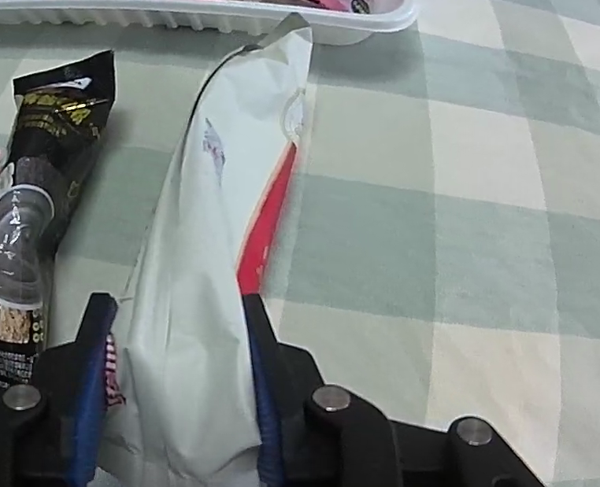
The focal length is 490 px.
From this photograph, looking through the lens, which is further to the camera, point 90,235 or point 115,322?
point 90,235

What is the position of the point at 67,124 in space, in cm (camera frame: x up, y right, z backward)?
(4.2, -8.2, -15.4)

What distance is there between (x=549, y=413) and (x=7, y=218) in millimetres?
191

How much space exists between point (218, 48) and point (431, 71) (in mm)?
106

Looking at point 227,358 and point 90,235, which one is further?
point 90,235

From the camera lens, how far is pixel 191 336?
9.3 cm

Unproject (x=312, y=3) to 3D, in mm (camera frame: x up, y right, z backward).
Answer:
(123, 11, -231)

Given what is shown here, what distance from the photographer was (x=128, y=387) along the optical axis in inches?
3.62

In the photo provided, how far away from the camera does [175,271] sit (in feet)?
0.321

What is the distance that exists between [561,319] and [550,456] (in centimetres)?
5.0

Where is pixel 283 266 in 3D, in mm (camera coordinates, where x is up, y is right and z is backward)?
(-8, -6, -167)

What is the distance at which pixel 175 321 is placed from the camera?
9.4cm

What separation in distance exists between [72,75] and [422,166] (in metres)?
0.149

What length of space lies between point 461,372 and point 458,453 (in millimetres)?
83

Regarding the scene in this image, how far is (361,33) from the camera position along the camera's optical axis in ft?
0.704

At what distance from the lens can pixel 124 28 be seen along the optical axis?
227 millimetres

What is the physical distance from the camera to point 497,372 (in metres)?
0.152

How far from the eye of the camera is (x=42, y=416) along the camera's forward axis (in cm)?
6.9

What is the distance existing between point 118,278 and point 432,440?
11.9 centimetres

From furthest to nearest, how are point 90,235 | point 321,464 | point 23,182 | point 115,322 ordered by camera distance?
point 90,235
point 23,182
point 115,322
point 321,464

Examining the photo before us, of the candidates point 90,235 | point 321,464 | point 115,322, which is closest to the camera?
point 321,464

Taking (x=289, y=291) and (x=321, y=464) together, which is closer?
(x=321, y=464)

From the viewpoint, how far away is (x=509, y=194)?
0.188 meters
